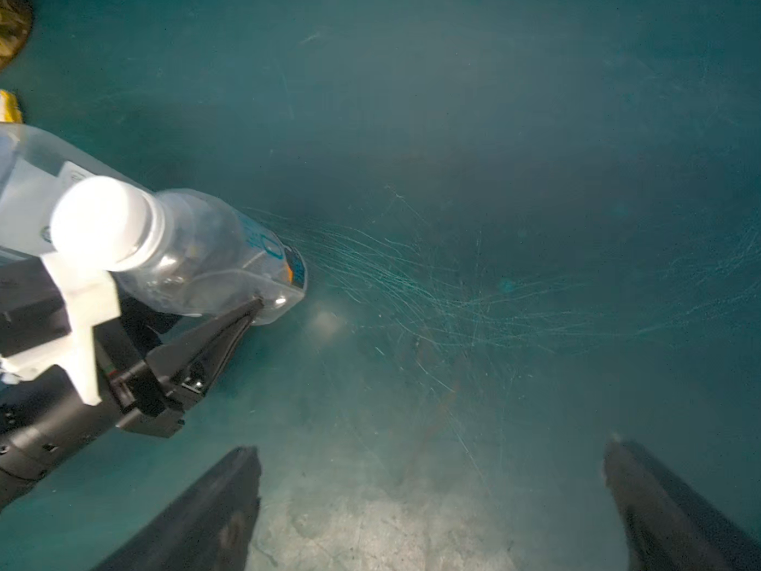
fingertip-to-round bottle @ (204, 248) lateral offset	5in to the left
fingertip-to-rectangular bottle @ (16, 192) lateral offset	11in to the left
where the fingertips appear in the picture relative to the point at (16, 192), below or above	below
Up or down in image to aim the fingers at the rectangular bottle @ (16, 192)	up
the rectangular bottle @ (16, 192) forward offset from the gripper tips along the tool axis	7in
